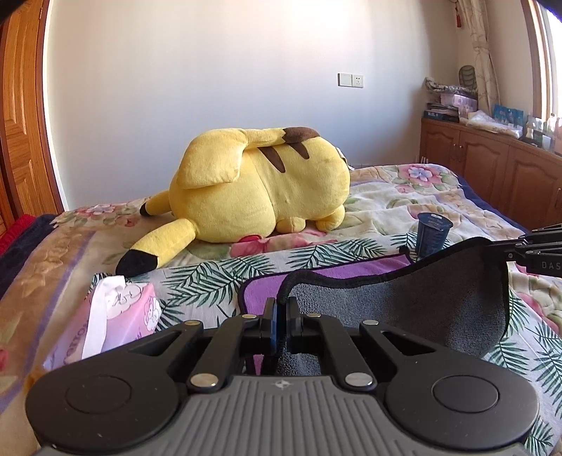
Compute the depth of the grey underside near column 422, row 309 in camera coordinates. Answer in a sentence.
The grey underside near column 422, row 309 appears at a camera distance of 20.3 centimetres.
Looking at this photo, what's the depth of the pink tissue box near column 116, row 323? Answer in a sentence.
The pink tissue box near column 116, row 323 is at a depth of 21.8 centimetres.
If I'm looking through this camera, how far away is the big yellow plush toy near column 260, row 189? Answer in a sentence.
The distance from the camera to the big yellow plush toy near column 260, row 189 is 48.5 centimetres.
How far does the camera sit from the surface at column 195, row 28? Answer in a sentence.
The camera's distance to the surface at column 195, row 28 comes out to 98.8 centimetres.
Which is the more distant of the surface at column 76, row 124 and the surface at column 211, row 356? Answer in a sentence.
Of the surface at column 76, row 124 and the surface at column 211, row 356, the one with the larger depth is the surface at column 76, row 124.
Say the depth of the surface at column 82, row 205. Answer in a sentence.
In camera coordinates, the surface at column 82, row 205 has a depth of 130.2 centimetres.
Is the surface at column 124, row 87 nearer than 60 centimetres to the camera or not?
nope
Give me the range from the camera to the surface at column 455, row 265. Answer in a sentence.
The estimated depth of the surface at column 455, row 265 from the camera is 21.4 centimetres.
